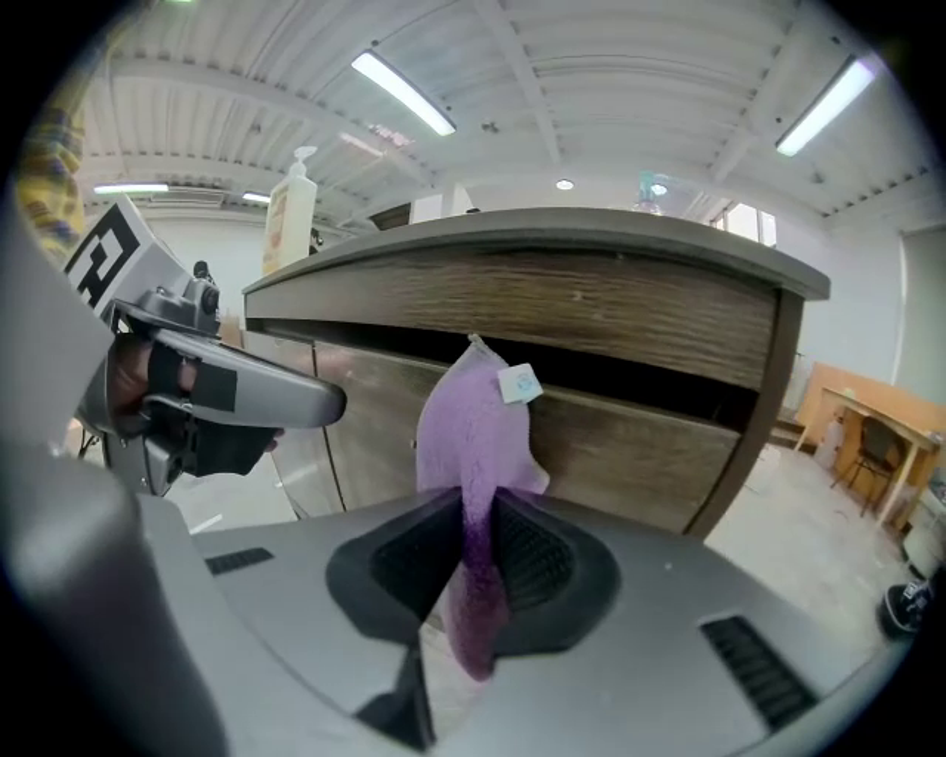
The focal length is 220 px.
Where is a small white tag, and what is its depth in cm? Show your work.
Pixel: (521, 385)
Edges: (515, 367), (525, 403)
Span in pixels = √((525 - 515)² + (403 - 367)²) = 37 px
Physical span ≈ 1.9 cm
Depth = focal length × physical span / span in pixels = 220 × 1.9 / 37 = 11.3 cm
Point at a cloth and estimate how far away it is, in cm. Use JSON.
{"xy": [470, 438], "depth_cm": 10.3}
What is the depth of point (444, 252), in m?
0.12
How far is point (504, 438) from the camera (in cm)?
10.7
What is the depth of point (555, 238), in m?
0.09
